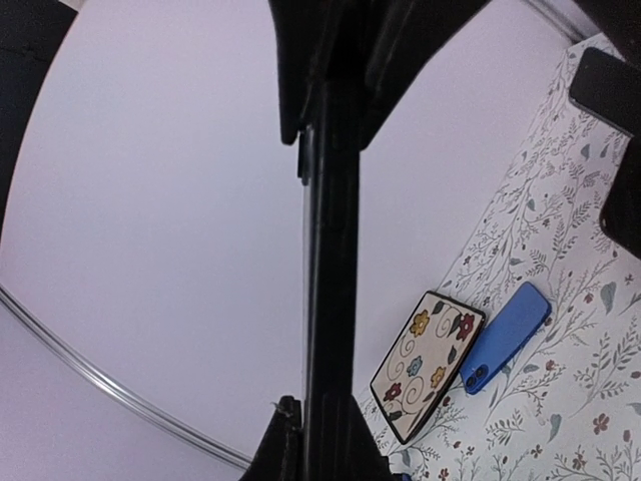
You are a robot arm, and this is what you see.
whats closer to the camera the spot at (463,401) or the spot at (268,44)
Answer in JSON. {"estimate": "spot at (463,401)"}
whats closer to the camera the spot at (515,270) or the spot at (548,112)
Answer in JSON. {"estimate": "spot at (515,270)"}
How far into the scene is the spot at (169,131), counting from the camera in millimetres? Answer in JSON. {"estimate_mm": 579}
